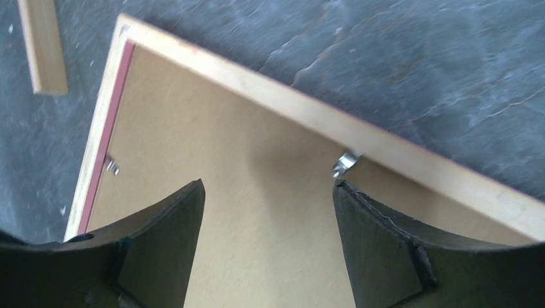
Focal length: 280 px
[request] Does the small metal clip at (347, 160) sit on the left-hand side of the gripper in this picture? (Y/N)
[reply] N
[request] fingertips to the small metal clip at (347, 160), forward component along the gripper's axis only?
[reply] 15mm
